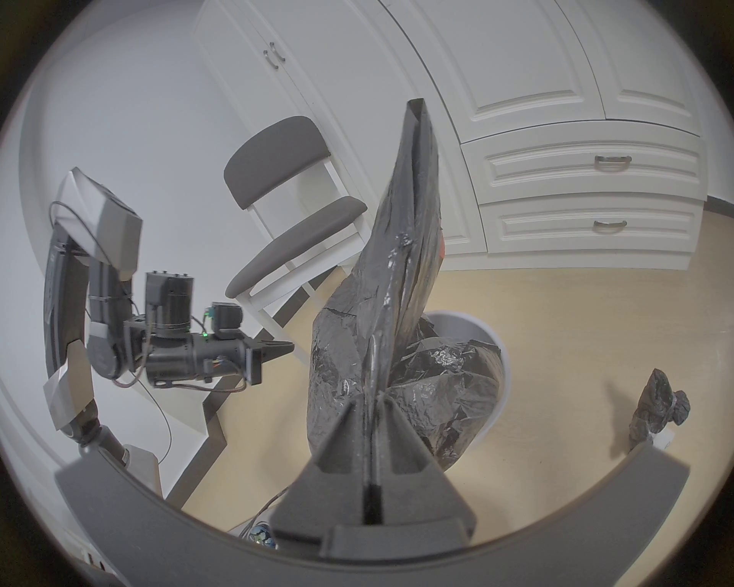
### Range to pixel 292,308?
About 1154 millimetres.

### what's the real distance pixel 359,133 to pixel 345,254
It's about 449 millimetres.

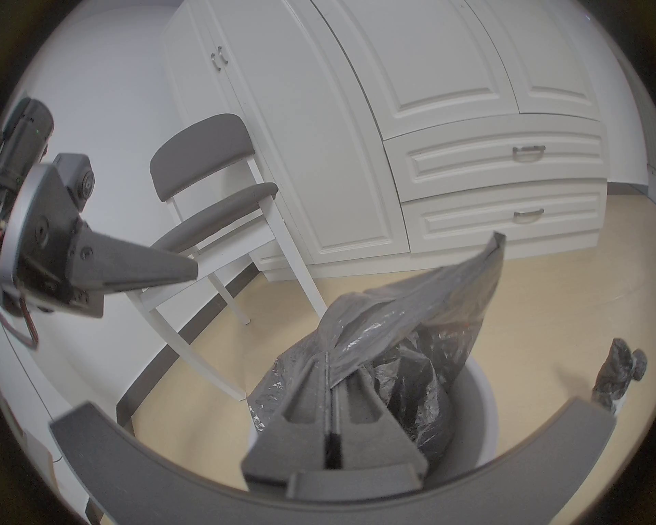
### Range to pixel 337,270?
About 760 millimetres.

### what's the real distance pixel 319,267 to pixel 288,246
It's about 483 millimetres.

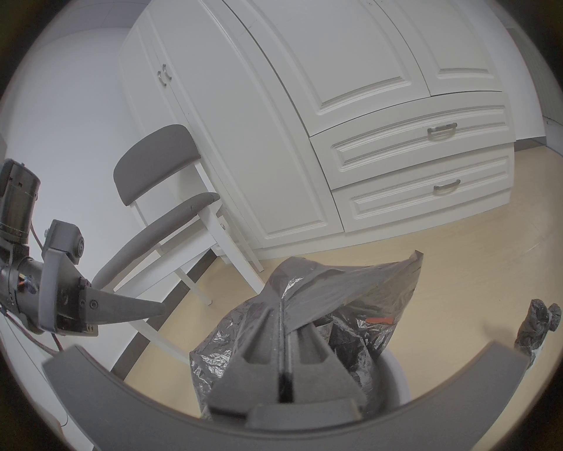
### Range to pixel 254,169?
About 538 millimetres.

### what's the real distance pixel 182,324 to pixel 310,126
It's about 1037 millimetres.

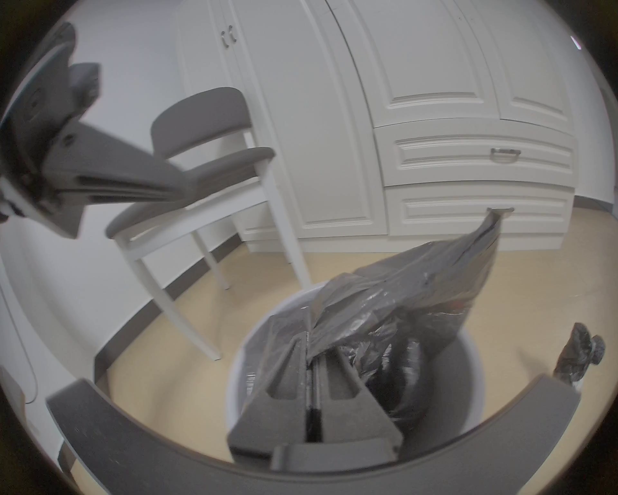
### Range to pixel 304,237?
About 754 millimetres.

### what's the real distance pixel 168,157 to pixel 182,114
It's about 165 millimetres.

